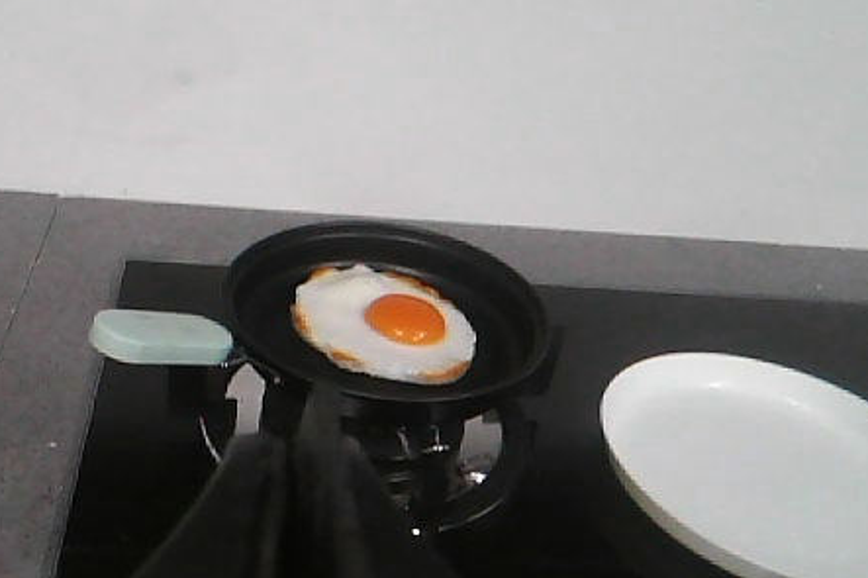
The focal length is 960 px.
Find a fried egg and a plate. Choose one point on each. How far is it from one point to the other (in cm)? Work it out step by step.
Fried egg: pixel (383, 326), depth ≈ 47.7 cm
Plate: pixel (765, 471), depth ≈ 52.1 cm
Offset across the image ≈ 22.3 cm
Depth offset = 52.1 - 47.7 = 4.4 cm
Total distance = √(offset across the image² + depth offset²) = √(22.3² + 4.4²) = 22.7 cm
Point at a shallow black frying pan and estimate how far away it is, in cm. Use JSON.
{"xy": [261, 294], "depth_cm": 49.6}
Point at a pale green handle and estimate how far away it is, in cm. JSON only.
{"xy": [157, 336], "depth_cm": 39.1}
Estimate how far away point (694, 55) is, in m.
0.70
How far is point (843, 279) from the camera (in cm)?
74.5
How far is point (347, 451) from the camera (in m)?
0.12
